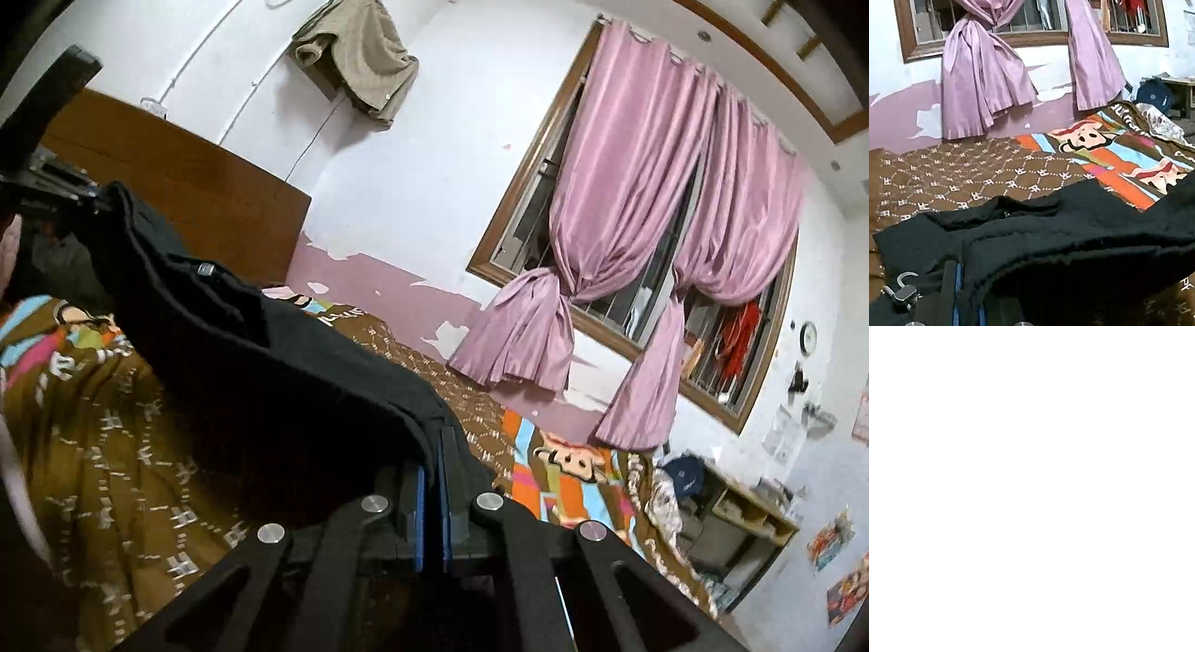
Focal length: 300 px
What's the z-distance of point (1044, 59) from the camera? Measure in cm. Leave out the unit. -> 173
Using depth, how far is the bed @ (942, 181) from point (1056, 154)? Measure in cm. Leave out the unit. -> 43
What's the depth to the bed @ (942, 181)? Measure in cm. Leave out the unit. -> 107
Could you tell me how far apart point (1017, 173) and point (1044, 59) really are? Measure in cm. Leave out the unit. -> 95
closer one? point (1121, 109) / point (1017, 173) -> point (1017, 173)
Which is closest to the camera between point (893, 15) and point (1164, 184)? -> point (1164, 184)
Which is closer to where the photo was taken from, point (1056, 154) or point (1002, 0)? -> point (1056, 154)
If you stretched a string from point (1121, 109) straight to point (1164, 184), how long would it be? Measure in cm. Leave out the unit. -> 81
